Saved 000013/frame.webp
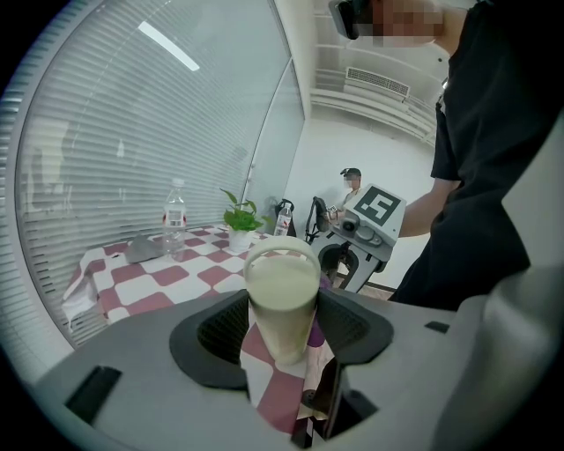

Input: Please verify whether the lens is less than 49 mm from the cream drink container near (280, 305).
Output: Nope.
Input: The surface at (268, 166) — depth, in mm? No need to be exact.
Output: 1213
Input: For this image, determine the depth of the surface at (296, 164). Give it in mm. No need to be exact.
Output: 1968
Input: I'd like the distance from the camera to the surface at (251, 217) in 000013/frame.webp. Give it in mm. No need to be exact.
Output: 498
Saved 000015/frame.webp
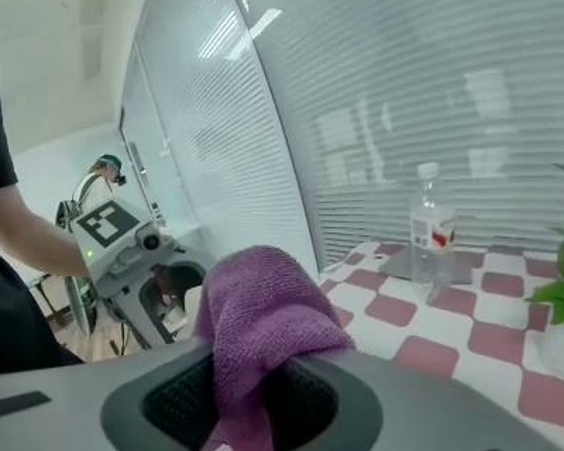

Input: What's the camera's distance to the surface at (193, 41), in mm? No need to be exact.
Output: 761
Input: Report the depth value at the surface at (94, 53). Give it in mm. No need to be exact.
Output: 1804
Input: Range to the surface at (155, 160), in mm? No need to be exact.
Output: 1714
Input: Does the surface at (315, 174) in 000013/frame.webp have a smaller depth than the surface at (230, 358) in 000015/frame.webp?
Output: Nope.
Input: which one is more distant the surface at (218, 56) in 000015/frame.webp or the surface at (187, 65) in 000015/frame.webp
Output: surface at (187, 65) in 000015/frame.webp
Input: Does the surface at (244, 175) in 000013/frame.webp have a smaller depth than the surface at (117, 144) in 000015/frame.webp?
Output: Yep.
